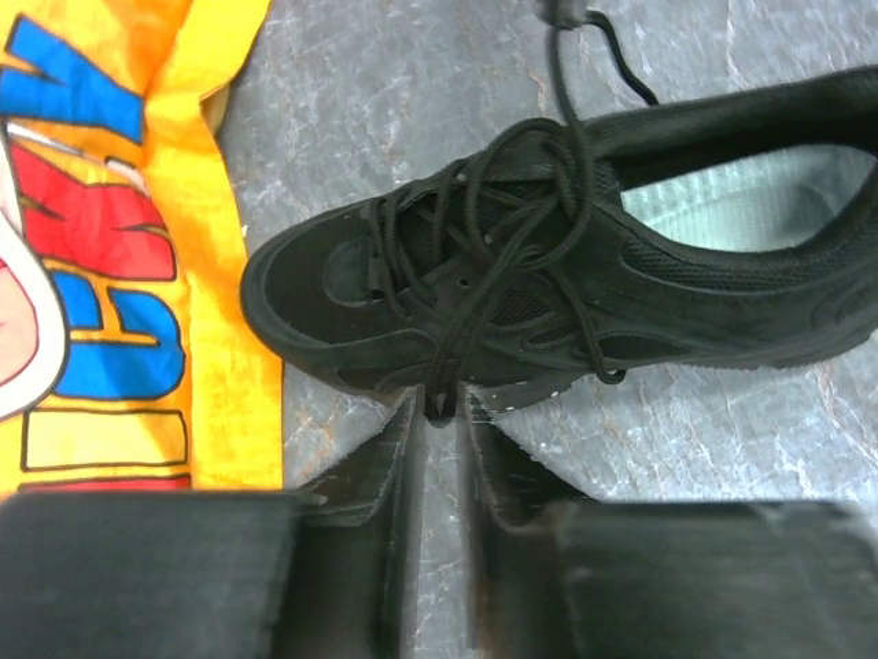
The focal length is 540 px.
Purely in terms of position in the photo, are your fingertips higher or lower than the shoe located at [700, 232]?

lower

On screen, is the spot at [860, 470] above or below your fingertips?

below

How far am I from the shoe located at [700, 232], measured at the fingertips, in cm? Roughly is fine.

roughly 13 centimeters

